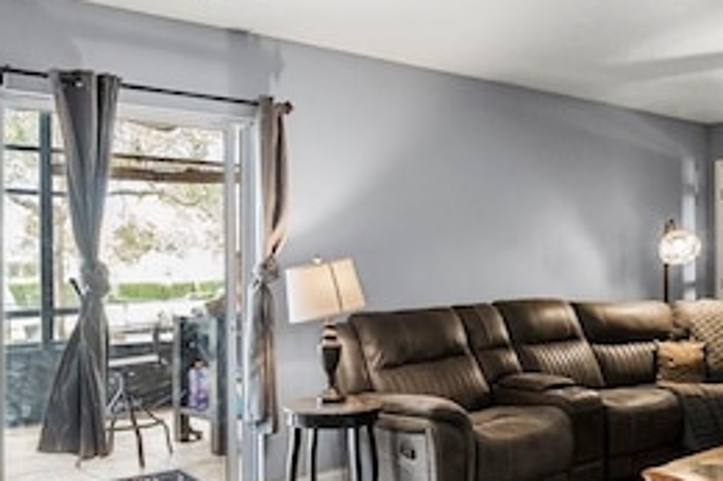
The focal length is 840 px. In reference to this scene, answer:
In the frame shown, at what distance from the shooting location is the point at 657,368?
226 inches

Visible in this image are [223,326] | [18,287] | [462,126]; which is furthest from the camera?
[462,126]

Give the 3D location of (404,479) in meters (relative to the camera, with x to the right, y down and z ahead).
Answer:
(0.22, 1.17, 4.11)

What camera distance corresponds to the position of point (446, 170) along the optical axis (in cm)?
543

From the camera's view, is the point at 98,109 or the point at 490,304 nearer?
the point at 98,109

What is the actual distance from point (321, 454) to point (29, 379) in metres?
1.56

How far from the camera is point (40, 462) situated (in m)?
4.12

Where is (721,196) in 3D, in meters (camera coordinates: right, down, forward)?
(3.23, -0.40, 7.29)

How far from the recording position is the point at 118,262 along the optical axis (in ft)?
14.1

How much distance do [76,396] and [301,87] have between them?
79.0 inches

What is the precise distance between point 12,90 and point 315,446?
2206 millimetres

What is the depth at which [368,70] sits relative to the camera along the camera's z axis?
507 cm

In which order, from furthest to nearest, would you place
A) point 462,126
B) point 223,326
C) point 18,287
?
point 462,126 > point 223,326 > point 18,287

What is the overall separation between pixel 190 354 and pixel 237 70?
1561mm

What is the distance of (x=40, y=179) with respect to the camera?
13.4ft

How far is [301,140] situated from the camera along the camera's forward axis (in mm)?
4763

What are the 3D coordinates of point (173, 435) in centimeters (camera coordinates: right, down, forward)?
(-102, 107, 473)

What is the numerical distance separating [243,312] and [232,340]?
0.17 metres

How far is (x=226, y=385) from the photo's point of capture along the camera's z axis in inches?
183

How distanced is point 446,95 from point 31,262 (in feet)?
8.93

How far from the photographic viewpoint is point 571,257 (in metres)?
6.27

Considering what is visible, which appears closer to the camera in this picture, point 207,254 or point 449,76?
point 207,254

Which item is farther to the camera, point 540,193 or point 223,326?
point 540,193
